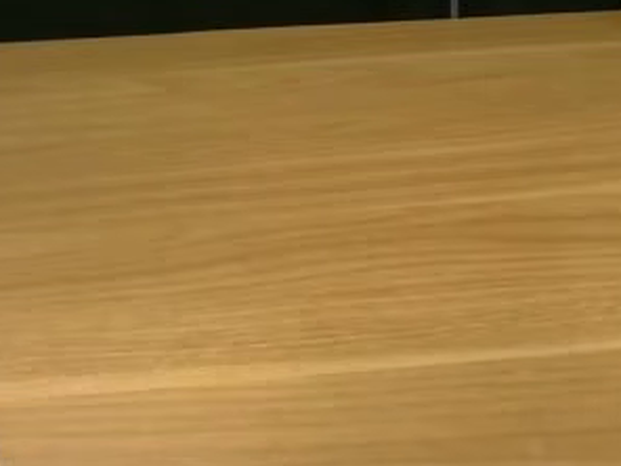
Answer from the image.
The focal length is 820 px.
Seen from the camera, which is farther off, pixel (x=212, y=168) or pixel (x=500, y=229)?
pixel (x=212, y=168)
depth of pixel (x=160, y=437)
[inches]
11.6 inches
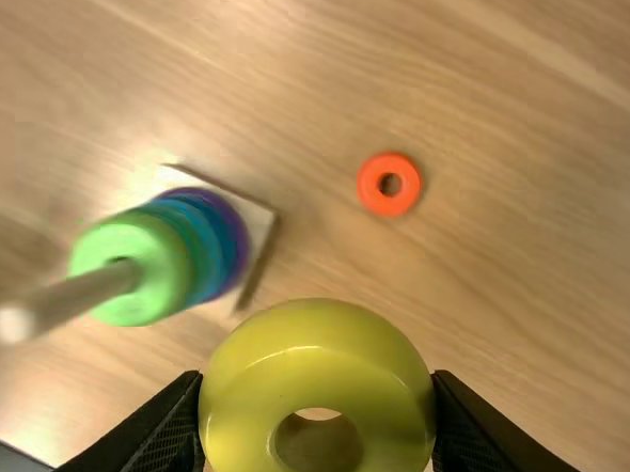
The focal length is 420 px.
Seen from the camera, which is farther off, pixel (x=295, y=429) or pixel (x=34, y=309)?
pixel (x=34, y=309)
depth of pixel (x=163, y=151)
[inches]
11.7 inches
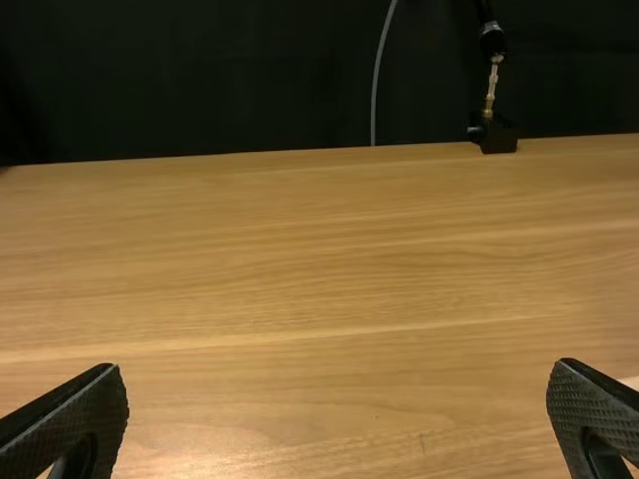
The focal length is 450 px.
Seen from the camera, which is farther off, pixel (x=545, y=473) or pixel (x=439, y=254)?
pixel (x=439, y=254)
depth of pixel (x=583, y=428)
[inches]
2.8 inches
